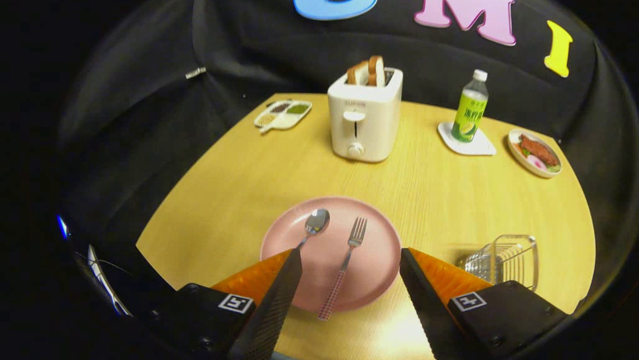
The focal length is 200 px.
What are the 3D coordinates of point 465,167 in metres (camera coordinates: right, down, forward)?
(0.307, -0.030, 0.353)

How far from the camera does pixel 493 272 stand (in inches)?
5.53

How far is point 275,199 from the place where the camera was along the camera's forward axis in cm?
37.6

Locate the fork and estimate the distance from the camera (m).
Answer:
[346, 263], 0.265 m

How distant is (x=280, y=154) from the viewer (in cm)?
47.4

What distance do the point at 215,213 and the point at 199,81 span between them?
2.517 ft

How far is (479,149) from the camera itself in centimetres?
37.1

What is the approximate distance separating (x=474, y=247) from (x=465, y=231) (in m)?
0.036

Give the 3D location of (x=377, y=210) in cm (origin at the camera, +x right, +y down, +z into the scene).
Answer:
(8.8, 5.4, 29.9)

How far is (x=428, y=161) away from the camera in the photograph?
38.3cm

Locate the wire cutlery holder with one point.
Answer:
(506, 260)

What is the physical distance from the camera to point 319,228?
30.3 cm

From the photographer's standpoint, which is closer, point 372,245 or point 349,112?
point 372,245

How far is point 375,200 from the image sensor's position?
0.340 meters

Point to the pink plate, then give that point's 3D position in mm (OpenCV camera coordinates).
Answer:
[378, 267], at (77, 140, 249)

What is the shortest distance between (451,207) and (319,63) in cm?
66.2

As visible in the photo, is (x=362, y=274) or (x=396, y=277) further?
(x=362, y=274)

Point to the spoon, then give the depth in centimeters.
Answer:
(313,223), 31.0 centimeters

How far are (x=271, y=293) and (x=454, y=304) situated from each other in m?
0.088

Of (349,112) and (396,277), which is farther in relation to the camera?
(349,112)

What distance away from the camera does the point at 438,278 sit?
0.286 feet
